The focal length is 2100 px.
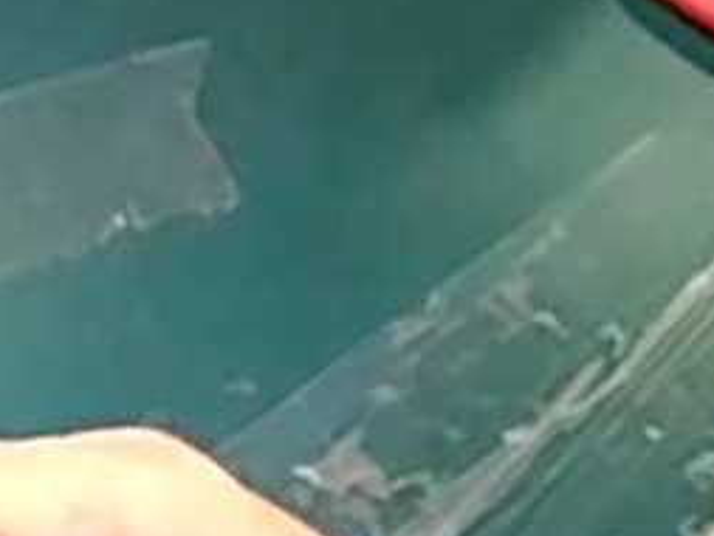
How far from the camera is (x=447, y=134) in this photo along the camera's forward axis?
1.409 feet

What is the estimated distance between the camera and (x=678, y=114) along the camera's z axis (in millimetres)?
436

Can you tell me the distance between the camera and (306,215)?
41.2cm

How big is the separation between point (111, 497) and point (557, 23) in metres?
0.242

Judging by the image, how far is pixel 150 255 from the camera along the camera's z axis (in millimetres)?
402

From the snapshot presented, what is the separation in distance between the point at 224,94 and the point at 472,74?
0.052m

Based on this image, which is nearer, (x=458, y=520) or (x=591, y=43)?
(x=458, y=520)

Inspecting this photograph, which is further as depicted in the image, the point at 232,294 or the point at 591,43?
the point at 591,43

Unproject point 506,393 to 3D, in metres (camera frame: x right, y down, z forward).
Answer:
(0.028, 0.023, 0.392)

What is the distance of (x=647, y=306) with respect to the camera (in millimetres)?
406

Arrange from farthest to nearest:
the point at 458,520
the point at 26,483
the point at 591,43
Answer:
the point at 591,43 > the point at 458,520 > the point at 26,483

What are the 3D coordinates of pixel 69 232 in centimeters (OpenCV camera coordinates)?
(-5.6, -0.7, 40.3)

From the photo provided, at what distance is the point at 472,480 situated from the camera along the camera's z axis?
14.95 inches

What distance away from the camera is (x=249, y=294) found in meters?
0.399

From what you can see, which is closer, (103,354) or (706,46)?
(103,354)

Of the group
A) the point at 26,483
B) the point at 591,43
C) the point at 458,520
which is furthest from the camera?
the point at 591,43

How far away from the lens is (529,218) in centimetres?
41.7

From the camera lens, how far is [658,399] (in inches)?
15.60

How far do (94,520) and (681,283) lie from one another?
0.208 metres

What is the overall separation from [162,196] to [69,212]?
0.061ft

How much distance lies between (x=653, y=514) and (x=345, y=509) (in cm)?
5.6

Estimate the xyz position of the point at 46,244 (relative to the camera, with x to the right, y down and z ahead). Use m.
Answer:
(-0.060, -0.005, 0.400)
